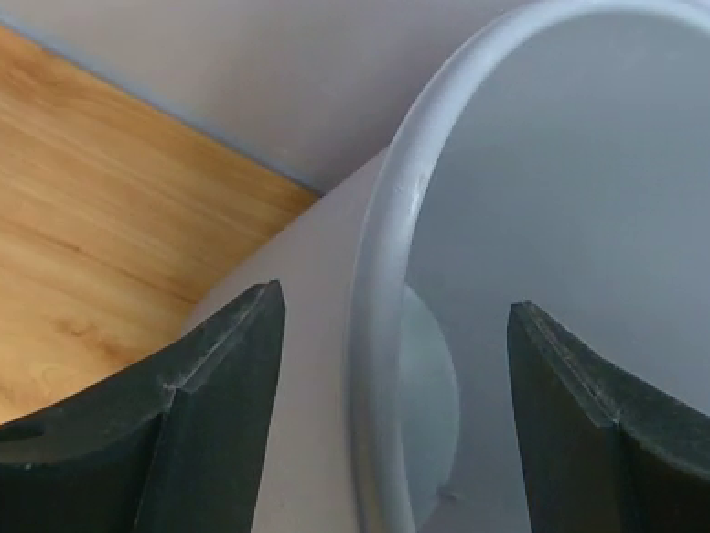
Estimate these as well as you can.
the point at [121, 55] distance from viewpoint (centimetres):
37.9
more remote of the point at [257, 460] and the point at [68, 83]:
point at [68, 83]
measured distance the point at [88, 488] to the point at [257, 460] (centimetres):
7.1
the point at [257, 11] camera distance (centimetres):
31.3
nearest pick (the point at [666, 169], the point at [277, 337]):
point at [277, 337]
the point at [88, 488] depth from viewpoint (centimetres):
6.1
